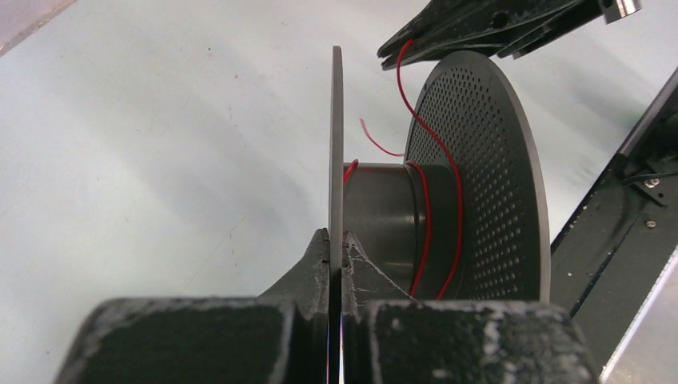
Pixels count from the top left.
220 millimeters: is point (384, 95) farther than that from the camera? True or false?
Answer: True.
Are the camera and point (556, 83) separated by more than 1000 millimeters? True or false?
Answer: False.
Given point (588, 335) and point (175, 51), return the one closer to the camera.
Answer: Point (588, 335).
